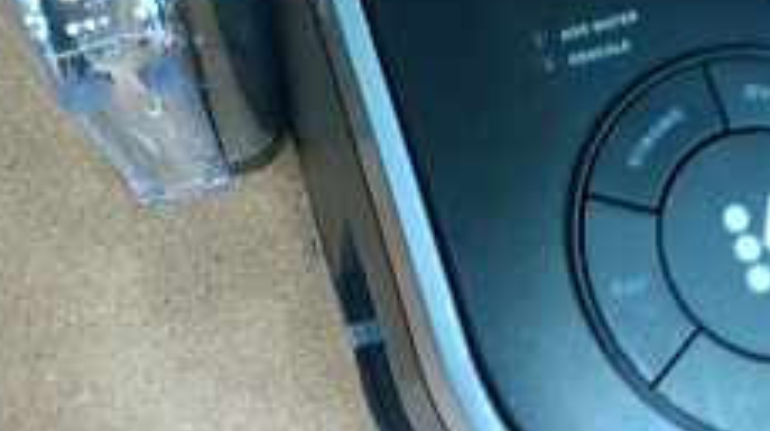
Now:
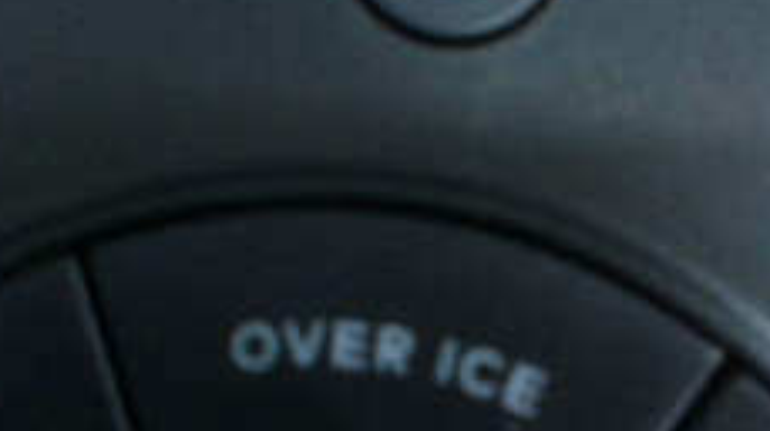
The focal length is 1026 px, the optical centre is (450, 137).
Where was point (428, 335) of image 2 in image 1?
out of view
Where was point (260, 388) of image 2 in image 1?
[753, 103]
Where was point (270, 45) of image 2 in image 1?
[747, 12]
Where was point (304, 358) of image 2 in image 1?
[764, 96]
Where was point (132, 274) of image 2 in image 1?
[717, 70]
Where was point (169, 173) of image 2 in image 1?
[722, 45]
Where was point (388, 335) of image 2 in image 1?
out of view
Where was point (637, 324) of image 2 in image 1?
out of view
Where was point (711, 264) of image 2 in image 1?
out of view
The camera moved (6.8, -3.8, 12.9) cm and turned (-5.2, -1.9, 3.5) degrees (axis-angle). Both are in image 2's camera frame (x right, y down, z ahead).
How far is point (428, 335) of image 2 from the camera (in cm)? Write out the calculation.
In image 1: out of view, so can't triangulate
Depth by eye ≈ 5.1 cm
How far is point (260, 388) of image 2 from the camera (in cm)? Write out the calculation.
In image 1: (753, 103)
Lens distortion: small
Corrected for the turn = (753, 103) rotated by (5.2, 1.9, -3.5) degrees = (787, -11)
Shift in x = 787 - 260 = 527 px
Pixels from centre = 787 - 450 = 337 px
Depth = (focal length · move right - pixels from centre · move ahead) / shift = (1026 · 6.8 - 337 · 12.9) / 527 = (6976.8 - 4347.3) / 527 = 2629.5 / 527 = 5.0 cm
